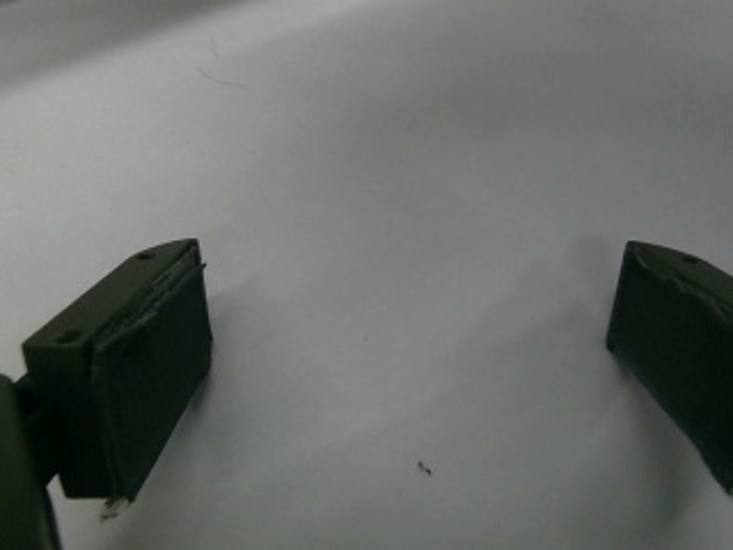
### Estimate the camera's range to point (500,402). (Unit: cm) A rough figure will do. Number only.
10

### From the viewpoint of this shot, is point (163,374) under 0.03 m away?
Nope

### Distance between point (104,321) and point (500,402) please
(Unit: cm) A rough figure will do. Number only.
7

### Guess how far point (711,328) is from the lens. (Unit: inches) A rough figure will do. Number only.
3

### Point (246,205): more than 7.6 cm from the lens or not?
Yep

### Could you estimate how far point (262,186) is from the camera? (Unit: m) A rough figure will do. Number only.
0.12

